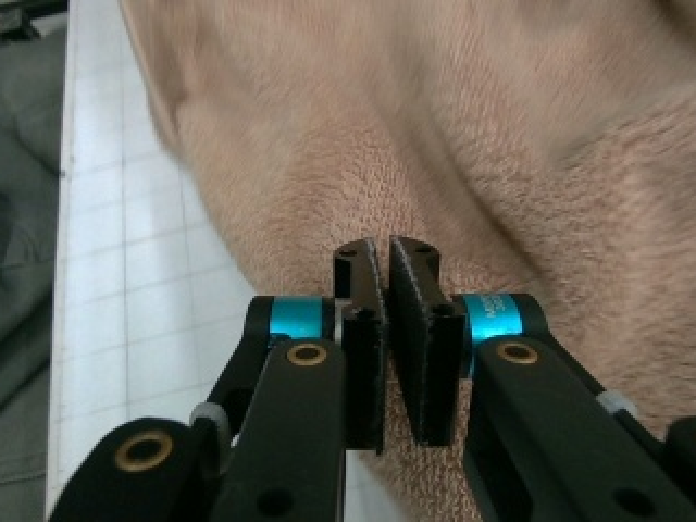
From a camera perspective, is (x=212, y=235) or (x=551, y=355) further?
(x=212, y=235)

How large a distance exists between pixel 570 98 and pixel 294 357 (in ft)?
0.501

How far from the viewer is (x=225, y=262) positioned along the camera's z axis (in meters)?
0.165

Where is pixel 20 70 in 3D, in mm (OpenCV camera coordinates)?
(-244, -142, 341)

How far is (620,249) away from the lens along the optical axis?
4.83 inches

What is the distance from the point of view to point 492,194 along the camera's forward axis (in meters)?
0.144

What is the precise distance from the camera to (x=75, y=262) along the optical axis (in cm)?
17.2

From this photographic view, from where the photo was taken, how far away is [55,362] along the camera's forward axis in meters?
0.156

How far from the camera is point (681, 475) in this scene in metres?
0.054

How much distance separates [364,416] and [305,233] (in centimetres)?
5.7

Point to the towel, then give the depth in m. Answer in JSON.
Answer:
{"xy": [579, 218], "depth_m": 0.132}

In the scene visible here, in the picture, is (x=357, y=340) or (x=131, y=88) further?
(x=131, y=88)

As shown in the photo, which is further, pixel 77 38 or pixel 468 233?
pixel 77 38

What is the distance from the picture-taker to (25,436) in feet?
0.759

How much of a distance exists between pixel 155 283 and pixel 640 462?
0.495ft

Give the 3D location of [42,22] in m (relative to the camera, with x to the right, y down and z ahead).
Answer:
(-0.779, -0.607, 1.168)

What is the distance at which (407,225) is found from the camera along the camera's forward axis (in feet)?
0.407
